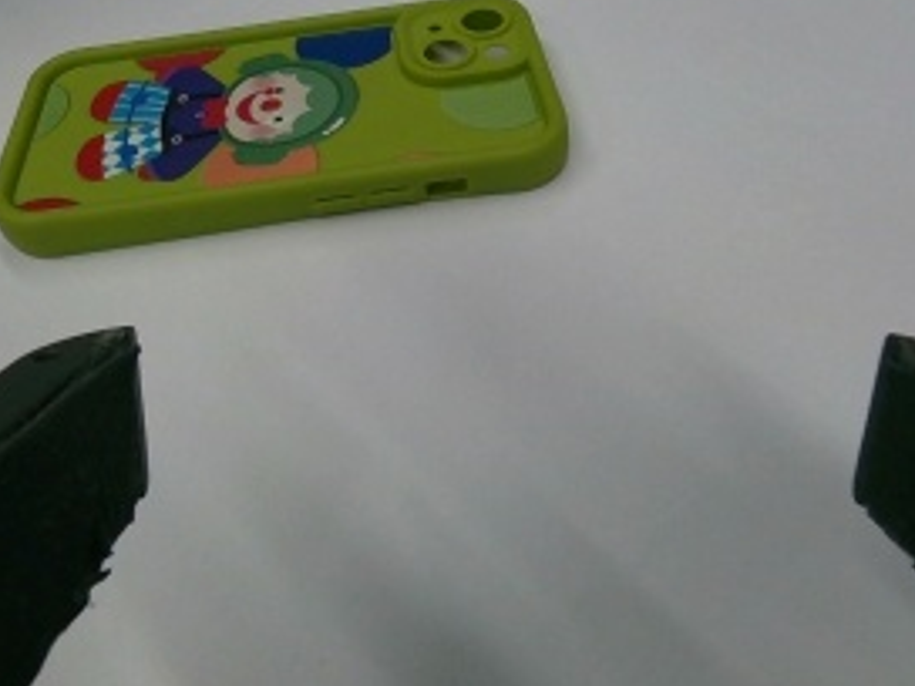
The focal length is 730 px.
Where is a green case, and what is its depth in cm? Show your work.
Pixel: (331, 116)
Edges: (1, 162), (554, 83)
Span in the image = sqrt((554 - 1)^2 + (162 - 83)^2) = 559 px
Physical span: about 15.1 cm
Depth = focal length * physical span / span in the image = 730 * 15.1 / 559 = 19.7 cm
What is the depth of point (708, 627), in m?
0.125
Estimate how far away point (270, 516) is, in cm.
14.4
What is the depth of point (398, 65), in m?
0.211
